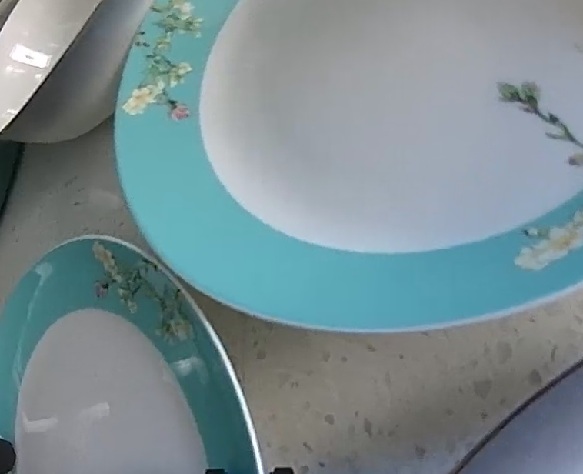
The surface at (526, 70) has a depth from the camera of twelve centimetres.
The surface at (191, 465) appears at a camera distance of thirteen centimetres.
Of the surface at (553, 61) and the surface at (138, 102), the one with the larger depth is the surface at (138, 102).
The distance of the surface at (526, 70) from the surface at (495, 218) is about five centimetres.
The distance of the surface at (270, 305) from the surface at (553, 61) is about eleven centimetres.
